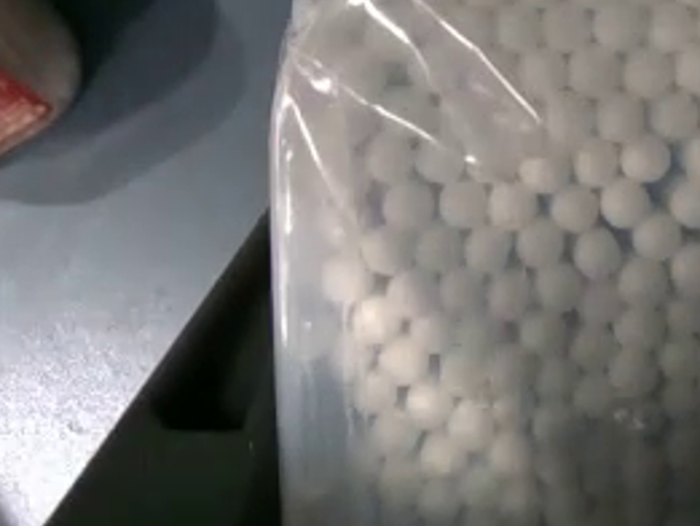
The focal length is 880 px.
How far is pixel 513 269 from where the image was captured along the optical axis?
79 millimetres

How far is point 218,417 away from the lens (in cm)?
9.2

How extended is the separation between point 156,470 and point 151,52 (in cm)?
15.3

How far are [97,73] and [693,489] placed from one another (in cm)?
17.6

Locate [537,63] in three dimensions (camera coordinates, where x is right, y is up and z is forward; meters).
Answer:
(0.017, 0.018, 0.076)

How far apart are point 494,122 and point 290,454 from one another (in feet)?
0.119

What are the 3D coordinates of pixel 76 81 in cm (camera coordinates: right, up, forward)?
(-6.1, 4.2, 21.3)

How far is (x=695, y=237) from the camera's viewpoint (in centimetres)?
7.7

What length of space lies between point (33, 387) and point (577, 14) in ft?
0.537

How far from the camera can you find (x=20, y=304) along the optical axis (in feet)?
0.685

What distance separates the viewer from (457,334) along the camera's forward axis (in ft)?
0.266

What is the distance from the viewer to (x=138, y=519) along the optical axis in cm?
7.9

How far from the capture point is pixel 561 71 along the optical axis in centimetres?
7.6

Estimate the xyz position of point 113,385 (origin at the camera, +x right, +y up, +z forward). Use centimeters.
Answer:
(-4.9, -2.6, 20.4)

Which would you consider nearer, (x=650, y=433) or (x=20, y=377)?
(x=650, y=433)

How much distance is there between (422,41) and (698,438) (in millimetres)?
45

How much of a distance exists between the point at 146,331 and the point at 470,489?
13.4cm

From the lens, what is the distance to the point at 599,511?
0.083m

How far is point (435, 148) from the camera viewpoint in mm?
78

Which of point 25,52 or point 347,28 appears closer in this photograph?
point 347,28

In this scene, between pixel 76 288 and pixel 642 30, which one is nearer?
pixel 642 30
